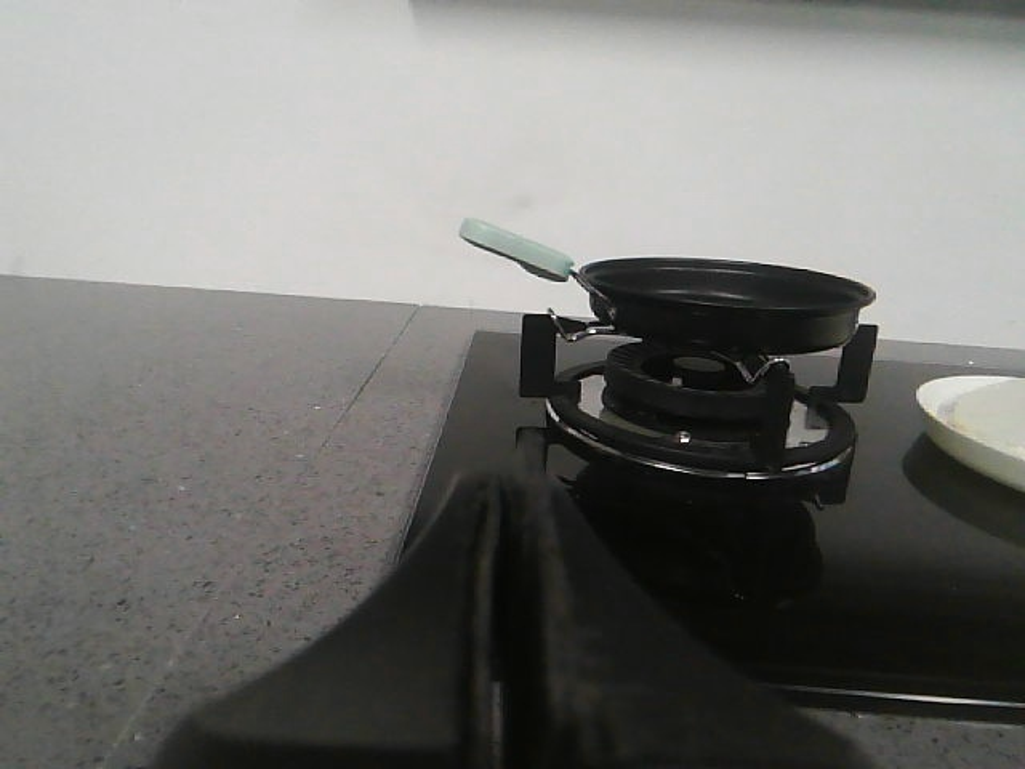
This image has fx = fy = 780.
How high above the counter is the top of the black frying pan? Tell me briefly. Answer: It reaches 112mm.
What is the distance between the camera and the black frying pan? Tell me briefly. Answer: Around 377mm.
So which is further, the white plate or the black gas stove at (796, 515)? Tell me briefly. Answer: The white plate is deeper.
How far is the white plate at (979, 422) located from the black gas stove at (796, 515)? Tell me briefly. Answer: Around 212mm, point to point.
